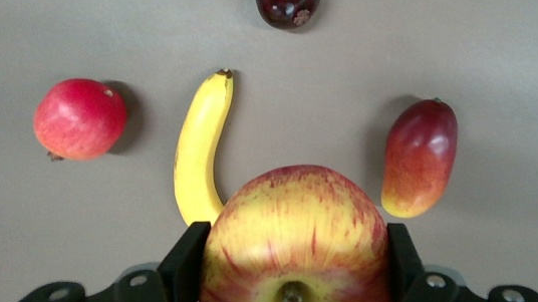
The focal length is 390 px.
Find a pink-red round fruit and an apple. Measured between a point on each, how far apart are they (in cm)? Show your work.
Pink-red round fruit: at (79, 119), depth ≈ 34.9 cm
Apple: at (296, 253), depth ≈ 12.1 cm
Gap across the image ≈ 21.4 cm
Depth gap = 34.9 - 12.1 = 22.8 cm
Total distance = √(gap across the image² + depth gap²) = √(21.4² + 22.8²) = 31.3 cm
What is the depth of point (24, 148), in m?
0.422
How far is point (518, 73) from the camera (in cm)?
40.4
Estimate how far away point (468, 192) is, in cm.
41.9
